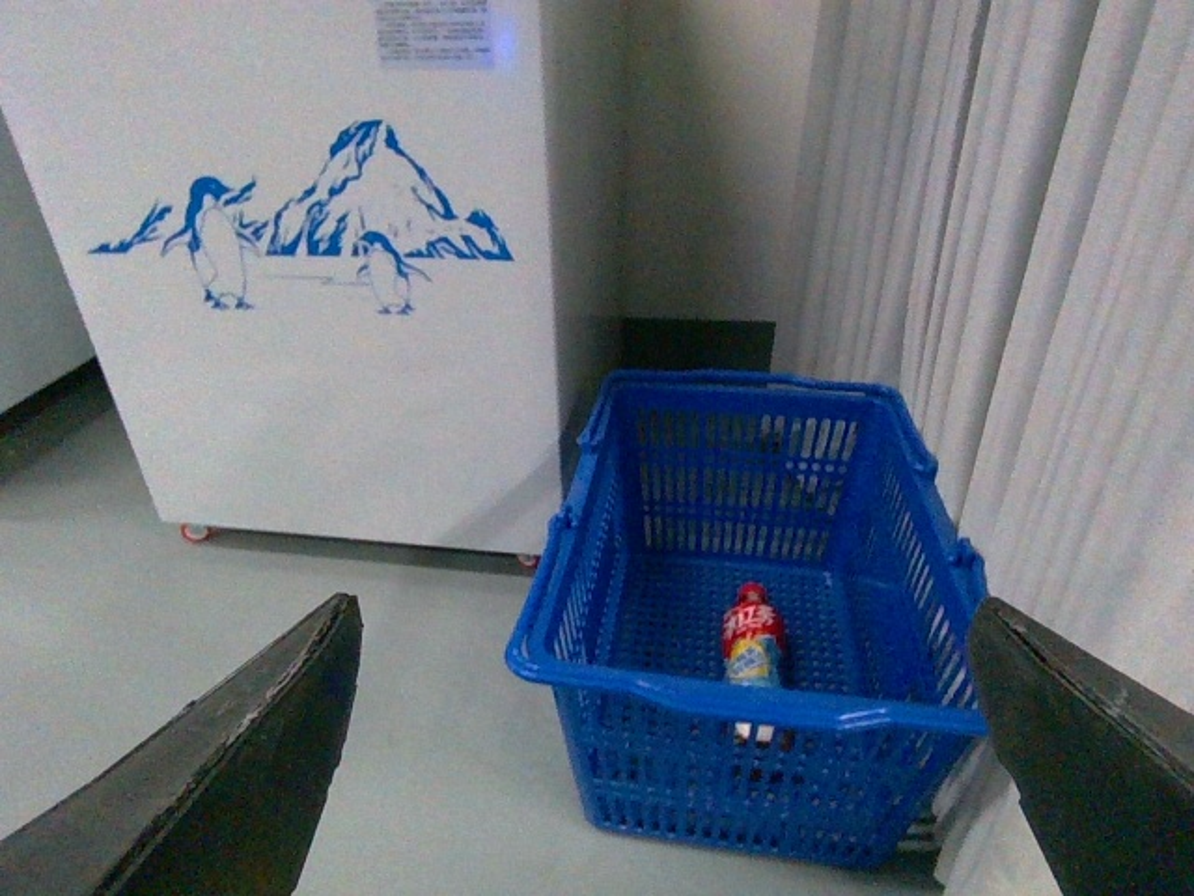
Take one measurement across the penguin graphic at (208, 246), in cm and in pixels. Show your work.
Real size ~ 11.0 cm
Edge pixels: (204, 291), (216, 179)
Apparent size = sqrt((216 - 204)**2 + (291 - 179)**2) = 113 px
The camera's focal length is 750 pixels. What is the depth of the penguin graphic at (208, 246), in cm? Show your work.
Distance from the camera = focal length * real size / apparent size = 750 * 11.0 / 113 = 73.0 cm
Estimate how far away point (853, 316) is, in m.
0.909
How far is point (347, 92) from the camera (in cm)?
61.2
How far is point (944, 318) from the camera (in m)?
0.626
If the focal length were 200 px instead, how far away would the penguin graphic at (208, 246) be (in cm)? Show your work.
Distance from the camera = focal length * real size / apparent size = 200 * 11.0 / 113 = 19.5 cm
